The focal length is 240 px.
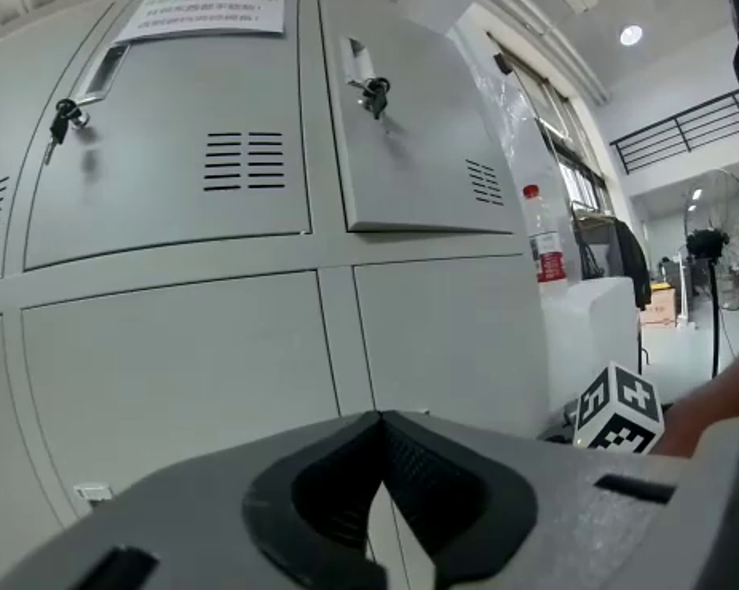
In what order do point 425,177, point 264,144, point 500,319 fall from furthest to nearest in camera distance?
point 500,319 → point 425,177 → point 264,144

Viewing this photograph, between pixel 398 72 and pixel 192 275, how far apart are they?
13.66 inches

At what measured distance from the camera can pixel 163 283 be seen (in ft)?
0.482

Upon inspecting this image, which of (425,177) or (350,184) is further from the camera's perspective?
(425,177)

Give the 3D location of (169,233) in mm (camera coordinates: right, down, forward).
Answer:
(-153, -47, 152)

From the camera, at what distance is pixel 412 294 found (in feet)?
0.754

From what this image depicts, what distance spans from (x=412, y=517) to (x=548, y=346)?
385 mm

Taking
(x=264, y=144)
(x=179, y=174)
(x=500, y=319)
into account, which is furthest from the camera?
(x=500, y=319)

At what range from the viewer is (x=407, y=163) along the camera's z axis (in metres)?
0.235

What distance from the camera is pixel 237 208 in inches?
6.87

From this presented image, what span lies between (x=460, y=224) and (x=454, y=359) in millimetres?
152

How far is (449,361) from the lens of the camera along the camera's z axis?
23.9 centimetres

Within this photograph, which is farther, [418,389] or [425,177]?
[425,177]

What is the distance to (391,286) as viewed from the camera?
0.222 meters

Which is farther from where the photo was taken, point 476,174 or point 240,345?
point 476,174

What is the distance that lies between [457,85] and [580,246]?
1688 millimetres

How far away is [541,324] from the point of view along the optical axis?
0.320 m

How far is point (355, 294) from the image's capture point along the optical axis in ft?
0.677

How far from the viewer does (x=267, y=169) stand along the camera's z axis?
0.613 ft

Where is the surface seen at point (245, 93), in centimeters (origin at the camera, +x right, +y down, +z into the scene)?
(-12.4, -20.0, 18.2)

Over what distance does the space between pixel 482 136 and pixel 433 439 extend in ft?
1.349

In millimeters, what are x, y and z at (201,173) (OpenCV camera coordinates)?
(-139, -101, 164)

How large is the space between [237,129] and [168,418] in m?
0.245
